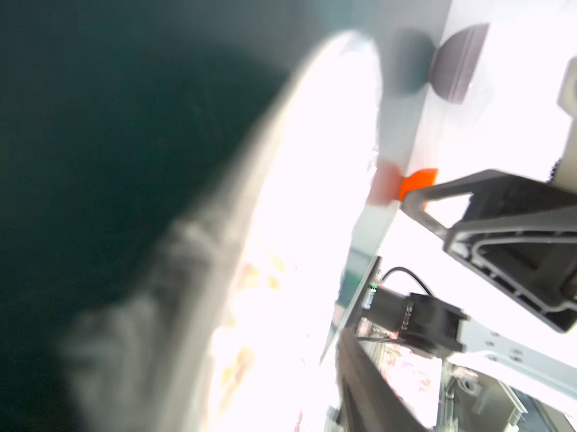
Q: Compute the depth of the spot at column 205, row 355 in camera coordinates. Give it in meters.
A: 0.077 metres.
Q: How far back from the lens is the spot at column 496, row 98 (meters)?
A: 0.473 metres.
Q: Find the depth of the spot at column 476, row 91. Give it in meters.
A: 0.481 metres.
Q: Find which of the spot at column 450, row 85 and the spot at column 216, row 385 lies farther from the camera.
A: The spot at column 450, row 85.
